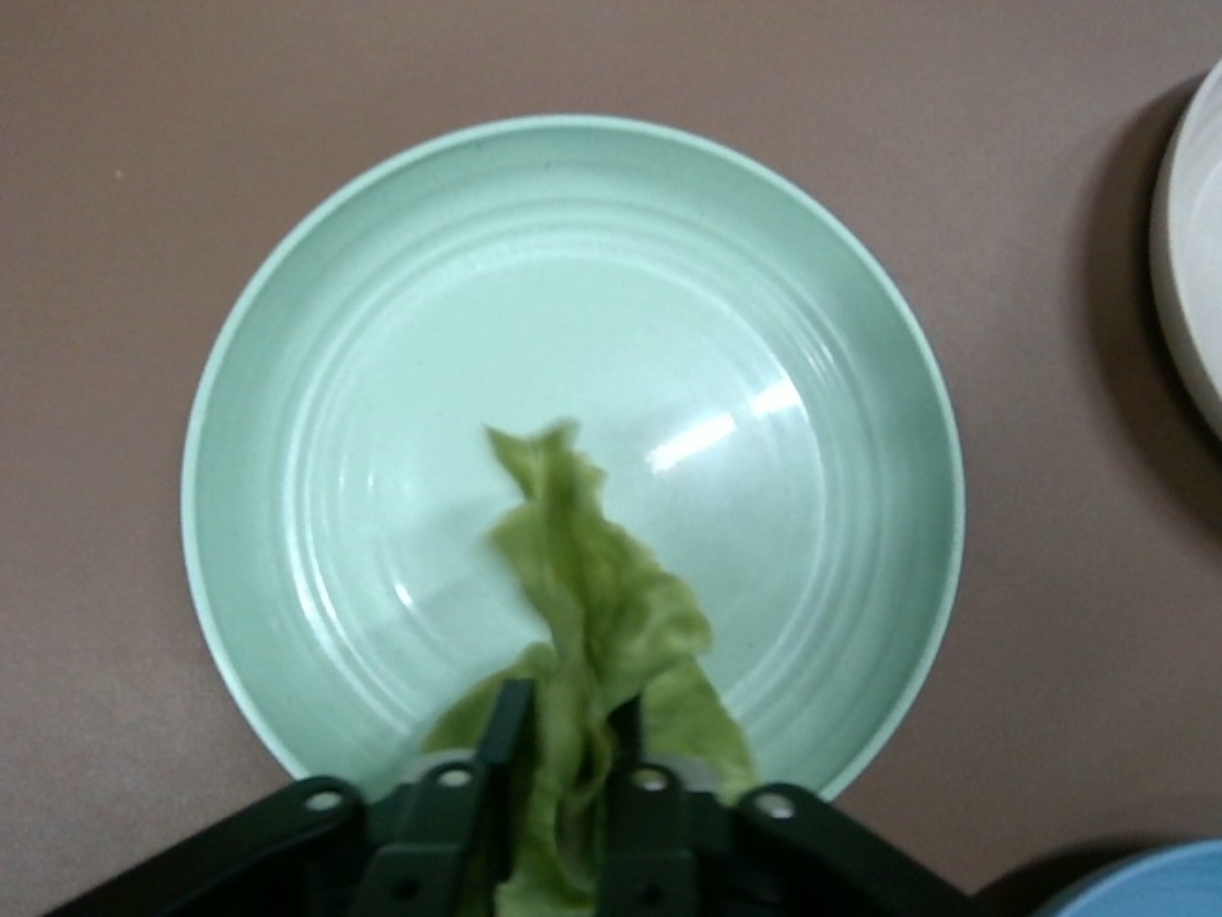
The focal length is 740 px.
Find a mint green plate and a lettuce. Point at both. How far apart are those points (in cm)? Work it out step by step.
Mint green plate: at (613, 276), depth: about 21.8 cm
Lettuce: at (631, 629), depth: about 17.8 cm
Offset across the image: about 9.5 cm
Depth offset = 21.8 - 17.8 = 4.0 cm
Distance = sqrt(offset across the image^2 + depth offset^2) = sqrt(9.5^2 + 4.0^2) = 10.3 cm
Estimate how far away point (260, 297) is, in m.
0.184
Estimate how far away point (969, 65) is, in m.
0.250
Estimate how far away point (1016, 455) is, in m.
0.231
